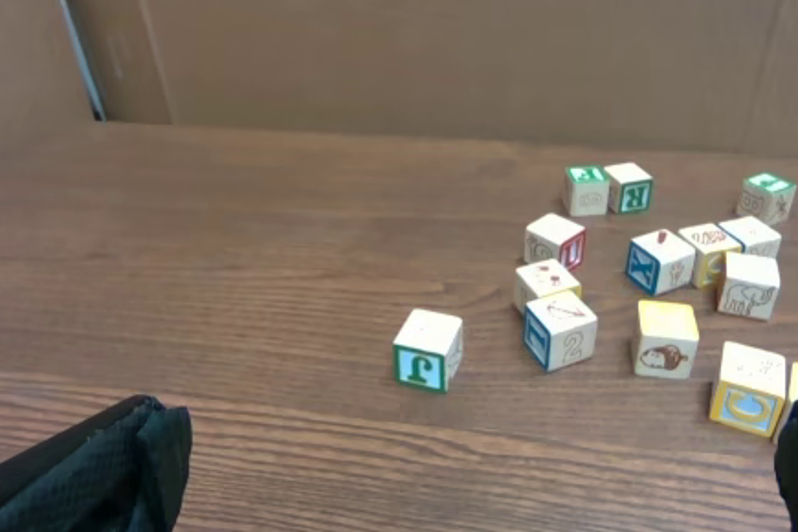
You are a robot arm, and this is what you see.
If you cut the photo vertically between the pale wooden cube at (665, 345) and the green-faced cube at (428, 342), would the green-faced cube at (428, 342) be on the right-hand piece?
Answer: No.
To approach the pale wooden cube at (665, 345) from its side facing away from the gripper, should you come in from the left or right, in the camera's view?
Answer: Right.
